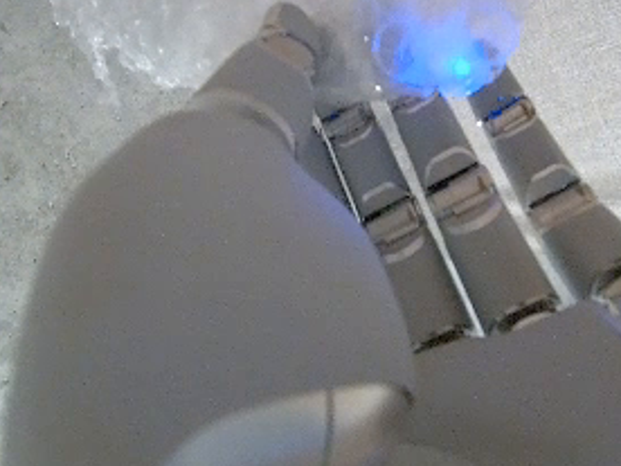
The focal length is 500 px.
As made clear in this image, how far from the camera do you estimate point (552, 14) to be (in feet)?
1.997

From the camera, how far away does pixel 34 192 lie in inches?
28.89

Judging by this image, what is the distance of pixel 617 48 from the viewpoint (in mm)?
567

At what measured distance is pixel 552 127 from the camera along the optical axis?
0.721m

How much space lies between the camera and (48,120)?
736mm

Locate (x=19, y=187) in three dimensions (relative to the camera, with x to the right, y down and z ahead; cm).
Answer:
(-39.8, -5.9, 72.6)

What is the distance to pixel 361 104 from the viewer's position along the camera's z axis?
0.420ft

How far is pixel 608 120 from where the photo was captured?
0.640 m

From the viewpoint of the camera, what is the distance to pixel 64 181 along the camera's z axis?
74.8 cm

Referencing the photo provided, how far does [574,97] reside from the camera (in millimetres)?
659
